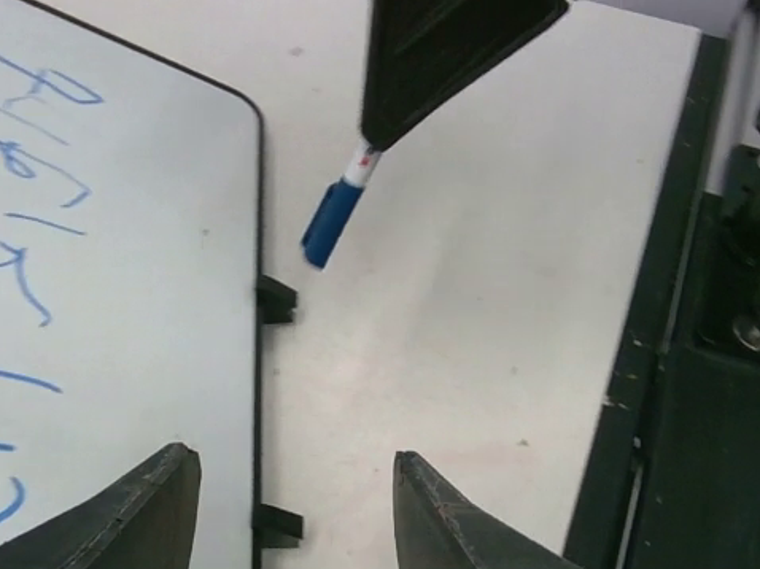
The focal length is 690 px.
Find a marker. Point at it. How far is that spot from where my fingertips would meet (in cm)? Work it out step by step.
Where the fingertips would meet: at (290, 463), depth ≈ 14.9 cm
Marker: at (344, 193), depth ≈ 27.8 cm
Forward = object depth - fingertip depth = 27.8 - 14.9 = 12.9 cm
Right of the fingertips ≈ 1.7 cm
Down from the fingertips ≈ -9.4 cm
Straight-line distance = √(forward² + right² + down²) = √(12.9² + 1.7² + (-9.4)²) = 16.1 cm
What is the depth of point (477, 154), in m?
0.528
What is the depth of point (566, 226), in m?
0.493
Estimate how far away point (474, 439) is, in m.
0.409
